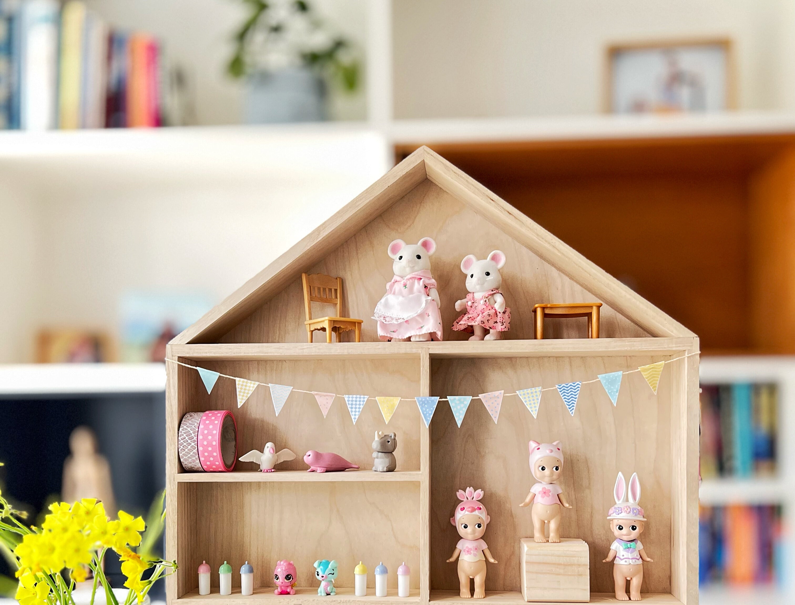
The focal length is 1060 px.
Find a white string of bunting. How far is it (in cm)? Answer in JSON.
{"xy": [452, 399], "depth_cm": 82.4}
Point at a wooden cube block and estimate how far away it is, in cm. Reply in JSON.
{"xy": [556, 571], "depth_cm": 80.8}
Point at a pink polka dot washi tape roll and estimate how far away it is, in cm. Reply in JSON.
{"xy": [208, 441], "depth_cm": 81.7}
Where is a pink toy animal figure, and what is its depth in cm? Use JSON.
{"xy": [626, 539], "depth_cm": 81.5}
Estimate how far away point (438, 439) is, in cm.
87.0
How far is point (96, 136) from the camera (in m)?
0.920
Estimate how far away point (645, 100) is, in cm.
98.2
